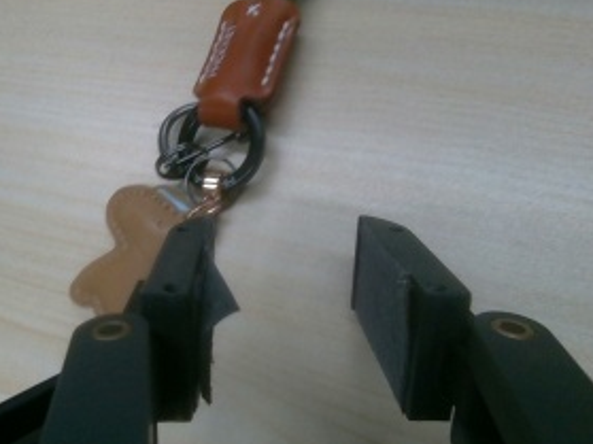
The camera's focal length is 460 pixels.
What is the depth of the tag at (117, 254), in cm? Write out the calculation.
True span ~ 4.0 cm
Endpoints: (86, 304), (161, 187)
Span in pixels = sqrt((161 - 86)**2 + (304 - 187)**2) = 139 px
Depth = focal length * true span / span in pixels = 460 * 4.0 / 139 = 13.2 cm
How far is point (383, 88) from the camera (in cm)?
12.9
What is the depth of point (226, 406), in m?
0.124
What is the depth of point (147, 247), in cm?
12.8
